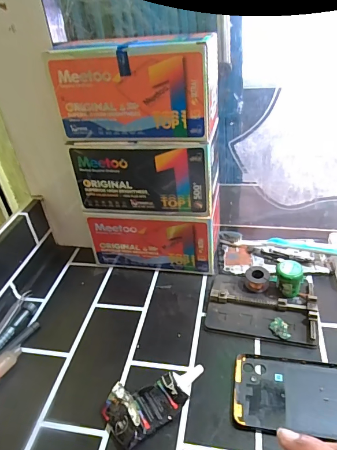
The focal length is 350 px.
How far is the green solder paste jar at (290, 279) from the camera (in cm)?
43.3
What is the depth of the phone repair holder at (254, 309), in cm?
42.8
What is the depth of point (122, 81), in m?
0.355
